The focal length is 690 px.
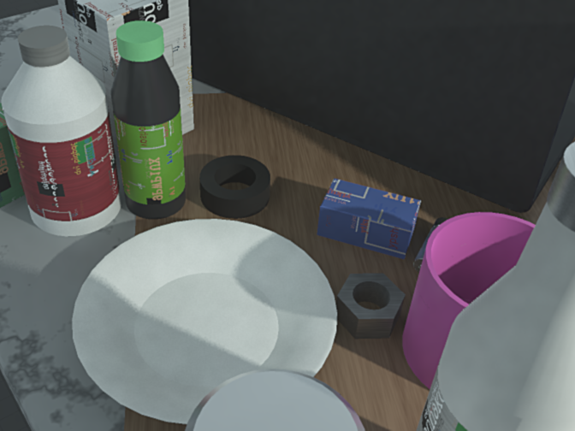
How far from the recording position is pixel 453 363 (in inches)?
10.66

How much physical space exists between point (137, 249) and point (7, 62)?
0.320m

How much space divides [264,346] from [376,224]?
122 mm

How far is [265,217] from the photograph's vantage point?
1.735 ft

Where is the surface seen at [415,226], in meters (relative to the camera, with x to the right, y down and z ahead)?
(0.097, 0.008, 0.531)

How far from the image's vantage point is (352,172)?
22.66 inches

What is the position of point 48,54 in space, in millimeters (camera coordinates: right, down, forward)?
(-148, -100, 426)

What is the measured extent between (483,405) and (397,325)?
198 mm

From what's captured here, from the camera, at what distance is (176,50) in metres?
0.545

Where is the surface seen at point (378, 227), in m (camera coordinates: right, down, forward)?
(0.064, 0.009, 0.492)

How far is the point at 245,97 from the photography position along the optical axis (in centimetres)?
64.2

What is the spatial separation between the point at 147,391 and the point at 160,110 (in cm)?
18.2

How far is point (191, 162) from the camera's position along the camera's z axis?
574mm

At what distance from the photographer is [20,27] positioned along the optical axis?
0.729 m

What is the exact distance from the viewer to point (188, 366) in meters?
0.420

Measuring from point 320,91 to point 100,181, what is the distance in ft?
0.651

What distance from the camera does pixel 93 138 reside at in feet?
1.514

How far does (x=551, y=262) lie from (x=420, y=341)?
0.643 feet
